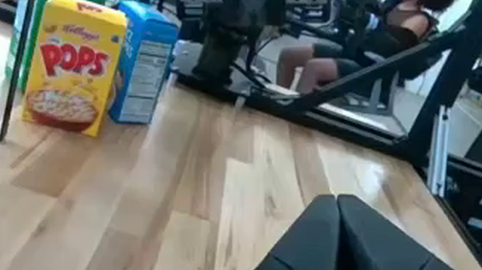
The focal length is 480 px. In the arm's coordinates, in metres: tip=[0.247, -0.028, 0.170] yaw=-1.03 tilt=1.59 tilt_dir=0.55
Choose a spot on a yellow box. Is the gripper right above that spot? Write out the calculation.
Yellow box: at (73, 71)
Going straight down, the gripper lands: below the image
Gap right in the image: about -0.200 m
Gap up in the image: about 0.351 m
Image right, in the arm's axes = (cos(yaw), sin(yaw)) = (cos(-1.03), sin(-1.03)) = (0.515, -0.857)
Image up, in the arm's axes = (-sin(yaw), cos(yaw)) = (0.857, 0.515)
Move = gap right * image right + gap up * image up = -0.200 * (0.515, -0.857) + 0.351 * (0.857, 0.515) = (0.198, 0.352) m
New position = tip + move = (0.247, -0.028) + (0.198, 0.352) = (0.445, 0.324) m
Length of the move = sqrt(0.198^2 + 0.352^2) = 0.404 m
Lined up (within 0.02 m)? 0.404 >= 0.02, so no
